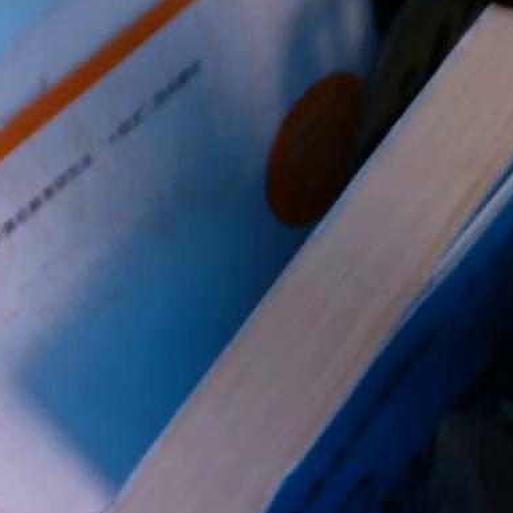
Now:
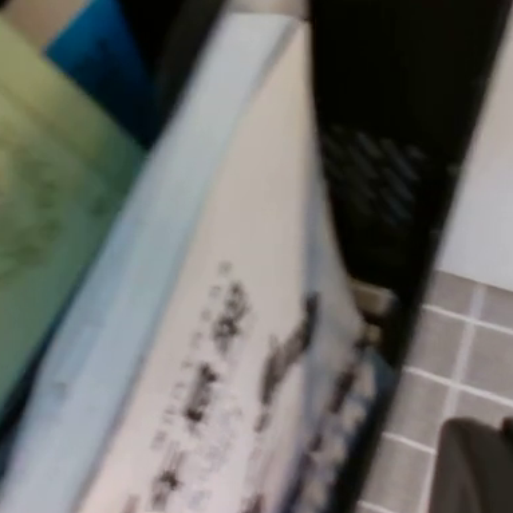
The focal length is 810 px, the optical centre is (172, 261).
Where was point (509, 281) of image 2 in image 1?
out of view
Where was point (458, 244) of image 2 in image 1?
out of view
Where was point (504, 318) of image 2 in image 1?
out of view
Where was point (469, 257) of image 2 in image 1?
out of view
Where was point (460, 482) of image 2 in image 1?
on the gripper
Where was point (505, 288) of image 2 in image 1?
out of view
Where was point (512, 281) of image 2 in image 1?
out of view
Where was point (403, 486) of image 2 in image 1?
out of view
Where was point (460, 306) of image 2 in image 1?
out of view
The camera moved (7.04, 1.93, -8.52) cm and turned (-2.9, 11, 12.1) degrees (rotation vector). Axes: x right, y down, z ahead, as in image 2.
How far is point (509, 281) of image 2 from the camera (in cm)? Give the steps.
Same point in image 1: out of view, so can't triangulate
Depth ≈ 48.0 cm
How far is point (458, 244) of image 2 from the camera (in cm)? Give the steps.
Same point in image 1: out of view, so can't triangulate
Depth ≈ 47.1 cm
